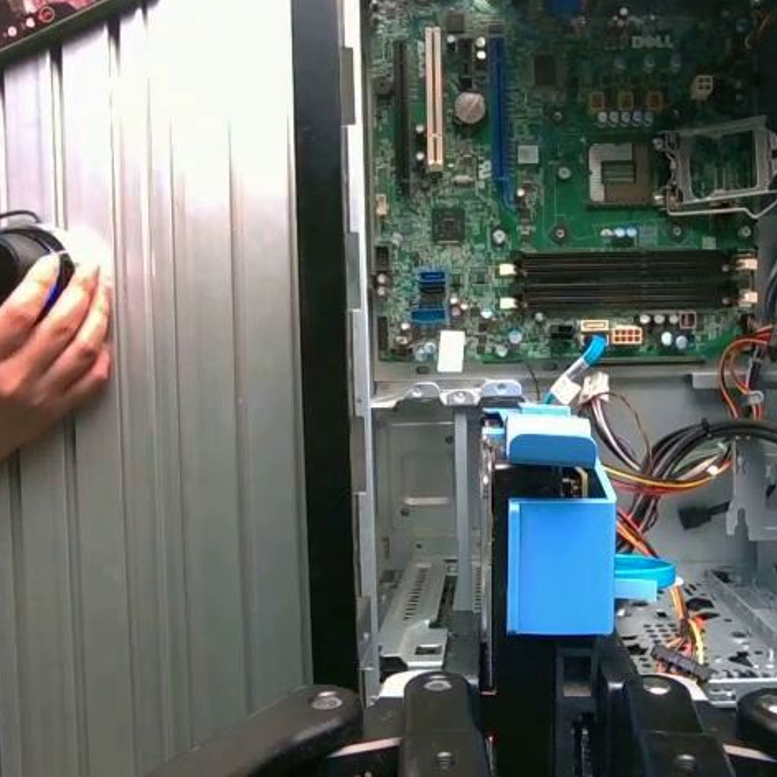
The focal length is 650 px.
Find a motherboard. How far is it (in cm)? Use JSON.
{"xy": [574, 159], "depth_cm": 41.5}
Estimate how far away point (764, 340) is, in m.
0.385
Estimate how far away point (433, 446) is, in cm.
43.6
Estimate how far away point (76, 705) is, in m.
0.445
